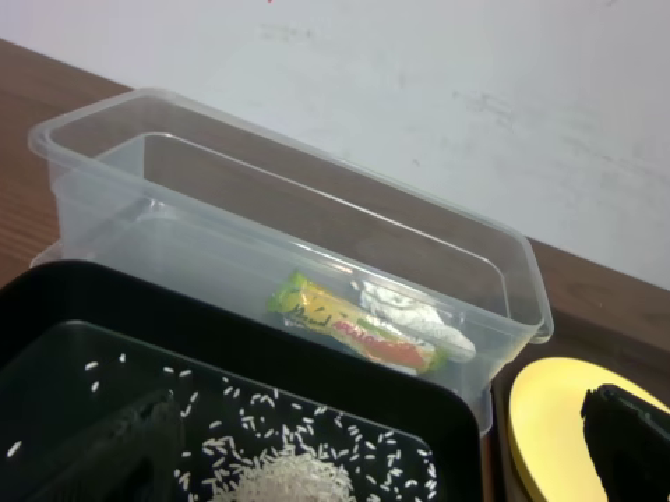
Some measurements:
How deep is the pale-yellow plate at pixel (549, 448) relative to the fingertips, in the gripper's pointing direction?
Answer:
about 15.5 centimetres
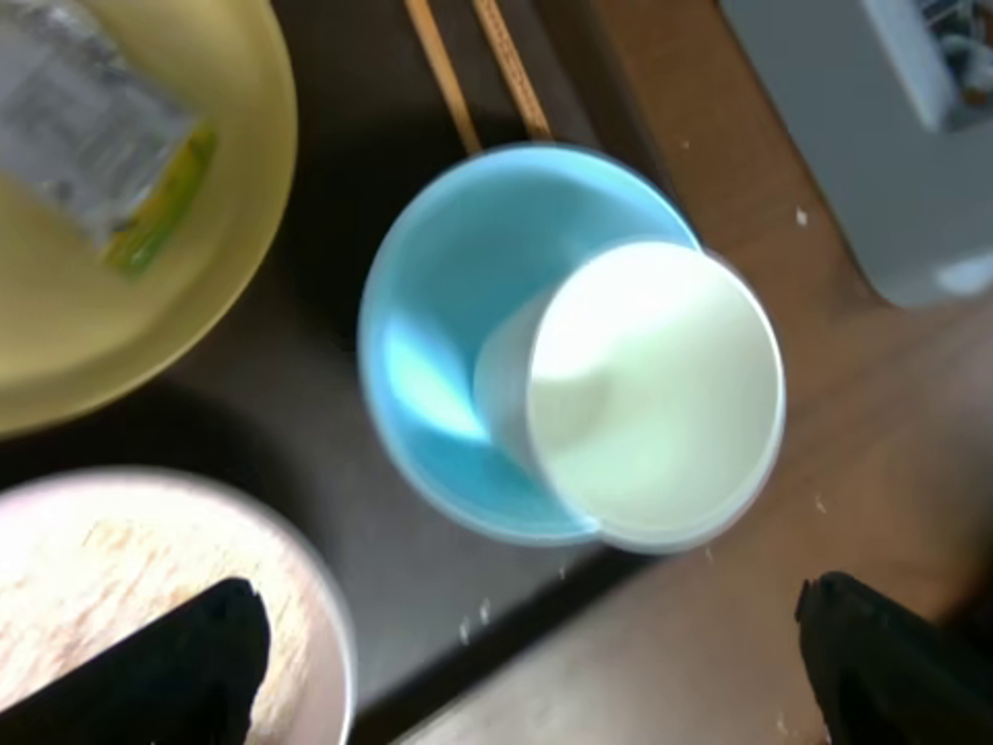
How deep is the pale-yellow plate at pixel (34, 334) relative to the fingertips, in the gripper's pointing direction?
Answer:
about 10.9 centimetres
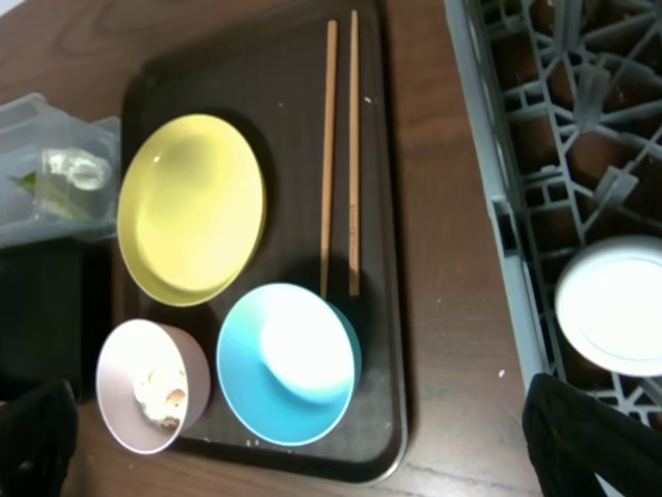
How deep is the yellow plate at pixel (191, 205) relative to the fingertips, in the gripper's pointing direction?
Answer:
about 36.0 centimetres
